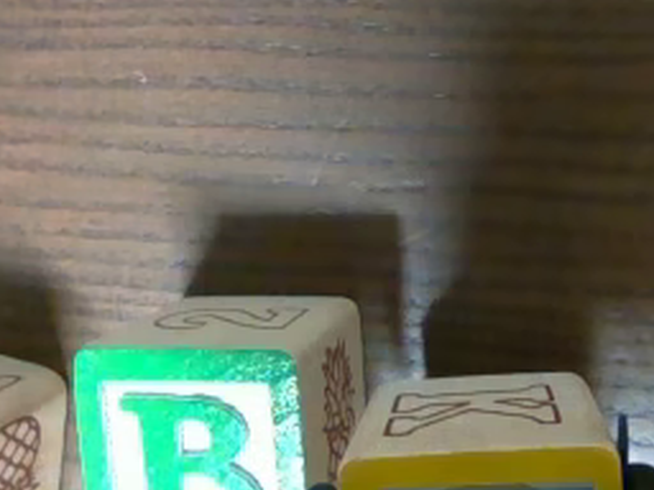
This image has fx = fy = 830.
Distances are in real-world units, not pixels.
distance from the spot at pixel x=16, y=151 to the spot at pixel x=172, y=435 is roughly 6.1 cm
The camera is separated from the spot at pixel x=249, y=195 by 13.3 cm.
The distance from the camera to the spot at pixel x=172, y=435 is 10.8 cm.
The straight-line distance between the spot at pixel x=249, y=195 and the spot at pixel x=167, y=435 is 4.1 cm.
Measured from the camera, the spot at pixel x=167, y=435 is 10.8 cm away.
The distance separating the spot at pixel x=496, y=200 and the spot at pixel x=369, y=333 is roughly 2.9 cm.
Seen from the camera, the spot at pixel x=369, y=333 lies at a depth of 13.1 cm.
